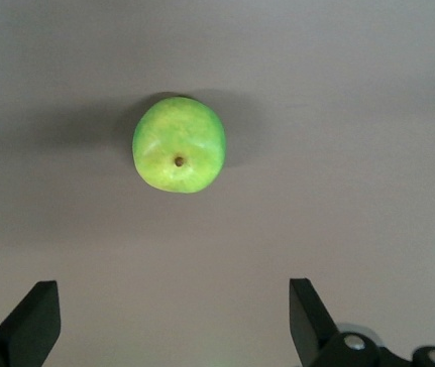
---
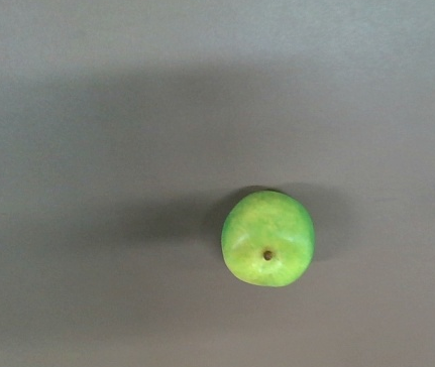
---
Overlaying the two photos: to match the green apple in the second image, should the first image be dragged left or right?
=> Right
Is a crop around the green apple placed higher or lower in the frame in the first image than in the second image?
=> Higher
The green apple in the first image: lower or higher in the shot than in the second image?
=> Higher
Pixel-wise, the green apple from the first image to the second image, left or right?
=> Right
